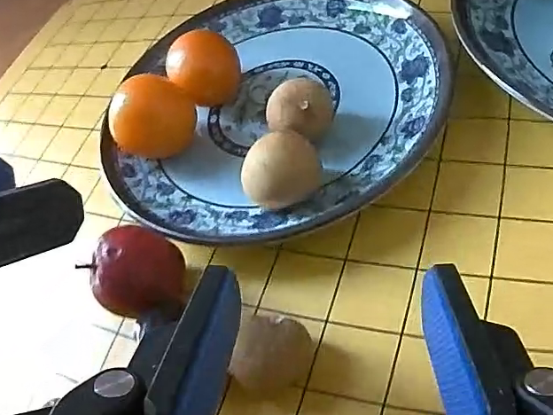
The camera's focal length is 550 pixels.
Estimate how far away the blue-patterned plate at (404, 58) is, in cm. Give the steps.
Actual size: about 14.4 cm
Edges: (110, 183), (443, 41)
Apparent size = sqrt((443 - 110)^2 + (183 - 41)^2) = 362 px
Distance = focal length * actual size / apparent size = 550 * 14.4 / 362 = 21.9 cm
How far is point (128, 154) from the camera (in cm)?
21.6
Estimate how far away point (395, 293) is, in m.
0.16
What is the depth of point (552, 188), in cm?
17.6
